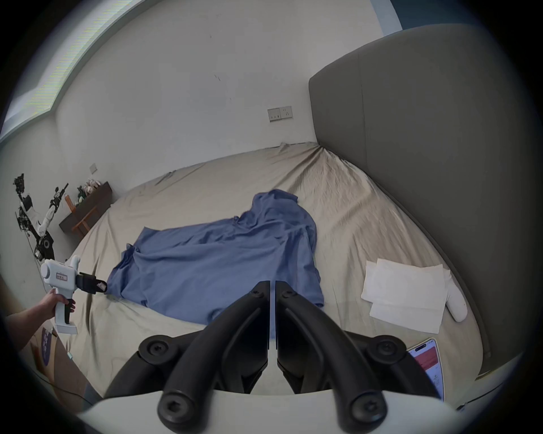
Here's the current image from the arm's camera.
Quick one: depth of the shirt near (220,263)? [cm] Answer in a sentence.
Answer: The shirt near (220,263) sits 35.4cm from the camera.
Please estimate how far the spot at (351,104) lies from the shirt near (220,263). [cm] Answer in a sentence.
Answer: Measured point to point, the spot at (351,104) and the shirt near (220,263) are 70.1cm apart.
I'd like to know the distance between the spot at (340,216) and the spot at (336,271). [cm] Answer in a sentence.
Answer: The direct distance between the spot at (340,216) and the spot at (336,271) works out to 17.6cm.
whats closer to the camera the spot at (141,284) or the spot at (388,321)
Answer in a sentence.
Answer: Checking the spot at (141,284) against the spot at (388,321), the one with less depth is the spot at (388,321).
